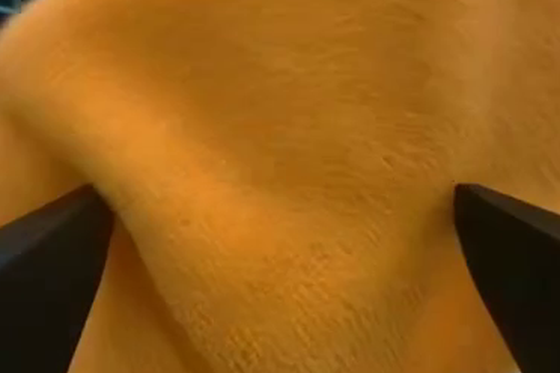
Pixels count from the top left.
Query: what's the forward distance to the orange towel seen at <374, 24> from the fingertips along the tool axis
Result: 1.0 cm
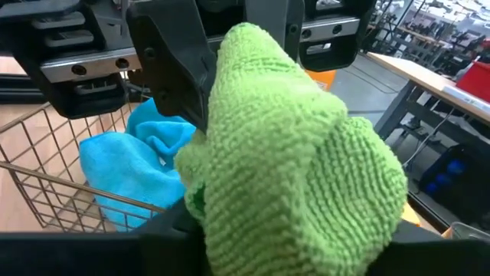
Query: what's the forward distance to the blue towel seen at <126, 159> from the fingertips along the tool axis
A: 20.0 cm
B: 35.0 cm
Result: A
